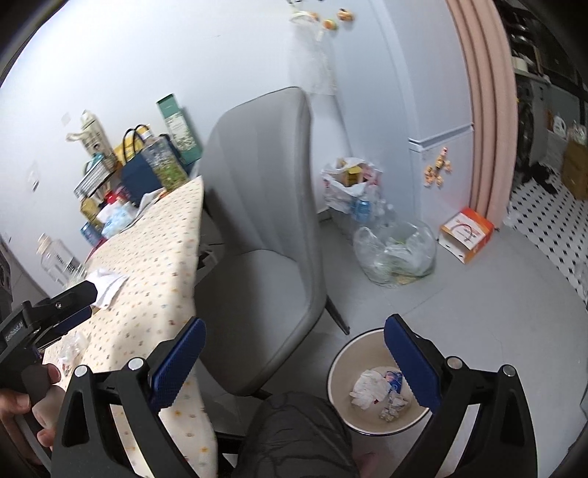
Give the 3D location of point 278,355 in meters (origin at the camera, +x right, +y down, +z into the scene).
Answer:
(-0.037, 0.237, 0.483)

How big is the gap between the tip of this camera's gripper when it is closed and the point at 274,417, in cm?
27.5

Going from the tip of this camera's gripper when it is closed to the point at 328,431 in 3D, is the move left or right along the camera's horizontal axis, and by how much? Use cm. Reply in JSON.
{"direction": "right", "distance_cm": 5.3}

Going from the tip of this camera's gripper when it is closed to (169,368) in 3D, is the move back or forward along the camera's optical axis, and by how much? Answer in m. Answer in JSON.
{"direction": "back", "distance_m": 0.062}

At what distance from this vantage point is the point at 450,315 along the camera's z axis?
754 mm

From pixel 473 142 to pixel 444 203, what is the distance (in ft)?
1.187

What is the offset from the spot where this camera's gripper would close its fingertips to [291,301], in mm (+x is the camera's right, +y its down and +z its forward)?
(-9, 90, 442)

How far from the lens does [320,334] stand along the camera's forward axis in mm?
936

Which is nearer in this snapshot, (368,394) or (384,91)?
(368,394)

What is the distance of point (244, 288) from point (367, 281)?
0.628 metres

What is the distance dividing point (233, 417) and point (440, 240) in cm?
131.8

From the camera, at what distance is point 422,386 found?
6.4cm

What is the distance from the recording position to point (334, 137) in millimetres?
1110

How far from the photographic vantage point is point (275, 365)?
480 mm

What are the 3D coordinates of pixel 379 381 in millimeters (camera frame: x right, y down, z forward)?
(249, 380, 550)

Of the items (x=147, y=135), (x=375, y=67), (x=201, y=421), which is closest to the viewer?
(x=201, y=421)

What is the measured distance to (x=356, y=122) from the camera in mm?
935

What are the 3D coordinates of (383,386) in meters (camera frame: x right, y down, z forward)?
(0.259, 0.390, 0.531)

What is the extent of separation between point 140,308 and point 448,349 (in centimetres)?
96.5

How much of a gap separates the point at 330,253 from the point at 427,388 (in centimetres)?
118.9

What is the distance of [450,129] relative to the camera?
0.647 meters

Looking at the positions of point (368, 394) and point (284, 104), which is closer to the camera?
point (284, 104)

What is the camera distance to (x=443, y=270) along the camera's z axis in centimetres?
90.3

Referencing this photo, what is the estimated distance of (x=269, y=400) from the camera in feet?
1.106

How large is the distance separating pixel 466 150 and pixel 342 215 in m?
0.738

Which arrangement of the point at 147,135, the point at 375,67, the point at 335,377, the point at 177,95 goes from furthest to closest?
the point at 177,95
the point at 375,67
the point at 147,135
the point at 335,377
